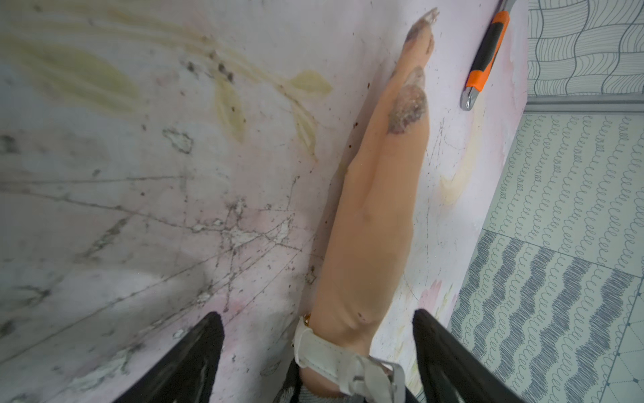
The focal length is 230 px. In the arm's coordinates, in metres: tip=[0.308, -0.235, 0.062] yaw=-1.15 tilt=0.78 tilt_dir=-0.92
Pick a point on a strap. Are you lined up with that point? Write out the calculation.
Strap: pixel (361, 374)
Where the gripper would land, going straight down: (260, 273)
Error right in the picture: about 0.015 m
Error up in the picture: about -0.028 m
Picture right, in the arm's axes = (cos(yaw), sin(yaw)) = (cos(-1.15), sin(-1.15)) = (0.408, -0.913)
Picture up, in the arm's axes = (-sin(yaw), cos(yaw)) = (0.913, 0.408)
Move = error right * picture right + error up * picture up = 0.015 * (0.408, -0.913) + (-0.028) * (0.913, 0.408) = (-0.019, -0.025) m
Target = tip + move = (0.308, -0.235) + (-0.019, -0.025) = (0.289, -0.260) m
Length of the move = sqrt((-0.019)^2 + (-0.025)^2) = 0.031 m
Lined up (within 0.02 m)? 0.031 >= 0.02, so no
